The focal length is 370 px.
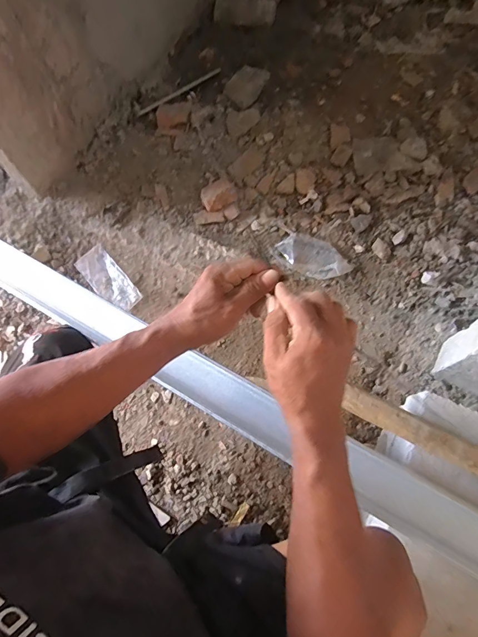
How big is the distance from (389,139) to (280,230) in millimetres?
416

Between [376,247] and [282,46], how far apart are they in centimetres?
73.0

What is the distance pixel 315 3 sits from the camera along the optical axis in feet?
3.926

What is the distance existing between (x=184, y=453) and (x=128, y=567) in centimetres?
41.4

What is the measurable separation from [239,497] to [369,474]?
30.6cm

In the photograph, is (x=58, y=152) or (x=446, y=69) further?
(x=446, y=69)

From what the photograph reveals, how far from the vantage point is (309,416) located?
305 millimetres

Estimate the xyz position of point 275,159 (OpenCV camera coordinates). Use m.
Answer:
(0.098, -0.429, 1.002)

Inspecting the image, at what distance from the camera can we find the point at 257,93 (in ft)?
3.441

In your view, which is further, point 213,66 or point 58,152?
point 213,66

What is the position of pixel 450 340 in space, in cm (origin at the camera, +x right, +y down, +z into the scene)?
(40.2, 4.2, 70.7)

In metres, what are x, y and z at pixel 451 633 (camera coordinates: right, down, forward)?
(0.258, 0.382, 0.451)

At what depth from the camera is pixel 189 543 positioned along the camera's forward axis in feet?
1.475

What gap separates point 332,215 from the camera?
936mm

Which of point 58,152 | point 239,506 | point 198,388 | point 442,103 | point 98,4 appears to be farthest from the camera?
point 442,103

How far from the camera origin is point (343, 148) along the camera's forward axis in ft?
3.282

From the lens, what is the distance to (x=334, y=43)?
1.147m

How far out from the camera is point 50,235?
0.933 meters

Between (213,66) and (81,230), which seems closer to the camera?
(81,230)

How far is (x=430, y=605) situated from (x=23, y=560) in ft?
1.570

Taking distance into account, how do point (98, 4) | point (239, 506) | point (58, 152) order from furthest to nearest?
point (58, 152), point (98, 4), point (239, 506)

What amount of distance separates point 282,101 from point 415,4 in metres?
0.667

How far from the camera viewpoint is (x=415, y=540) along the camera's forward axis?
19.06 inches
